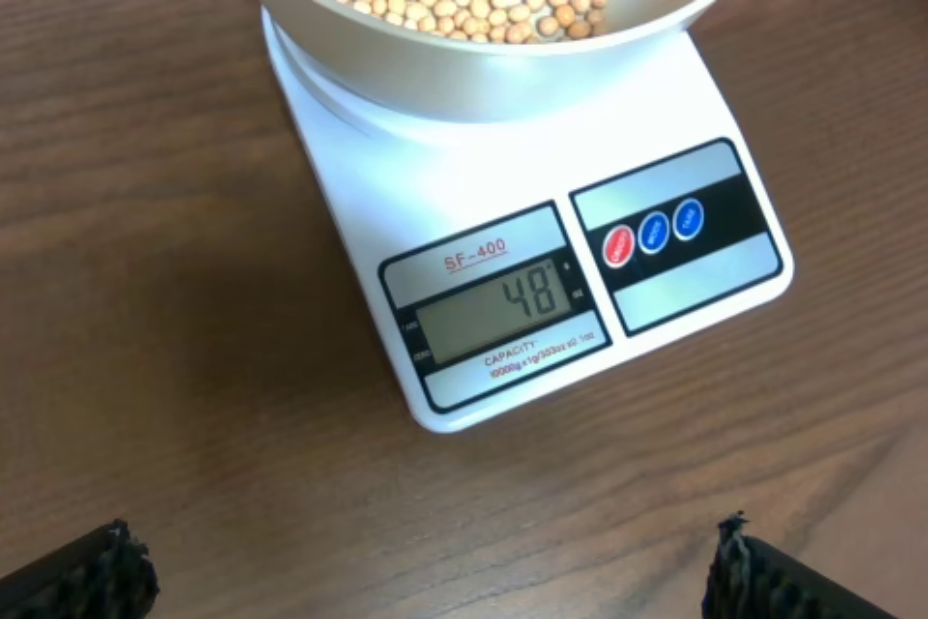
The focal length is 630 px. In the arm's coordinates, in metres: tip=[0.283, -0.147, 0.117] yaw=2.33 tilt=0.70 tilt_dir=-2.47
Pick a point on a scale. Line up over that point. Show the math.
Scale: at (565, 235)
Where the gripper would land: (404, 532)
Error right in the image ~ 0.053 m
Error up in the image ~ 0.103 m
Image right, in the arm's axes = (cos(yaw), sin(yaw)) = (cos(2.33), sin(2.33)) = (-0.688, 0.725)
Image up, in the arm's axes = (-sin(yaw), cos(yaw)) = (-0.725, -0.688)
Move = error right * image right + error up * image up = 0.053 * (-0.688, 0.725) + 0.103 * (-0.725, -0.688) = (-0.111, -0.032) m
New position = tip + move = (0.283, -0.147) + (-0.111, -0.032) = (0.172, -0.179) m
Distance to move = sqrt((-0.111)**2 + (-0.032)**2) = 0.116 m
Lined up to begin with (within 0.02 m)? 0.116 >= 0.02, so no
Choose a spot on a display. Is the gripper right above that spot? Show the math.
Display: at (517, 300)
Where the gripper would land: (404, 532)
Error right in the image ~ 0.036 m
Error up in the image ~ 0.079 m
Image right, in the arm's axes = (cos(yaw), sin(yaw)) = (cos(2.33), sin(2.33)) = (-0.688, 0.725)
Image up, in the arm's axes = (-sin(yaw), cos(yaw)) = (-0.725, -0.688)
Move = error right * image right + error up * image up = 0.036 * (-0.688, 0.725) + 0.079 * (-0.725, -0.688) = (-0.082, -0.028) m
New position = tip + move = (0.283, -0.147) + (-0.082, -0.028) = (0.201, -0.175) m
Distance to move = sqrt((-0.082)**2 + (-0.028)**2) = 0.087 m
Lined up (within 0.02 m)? 0.087 >= 0.02, so no
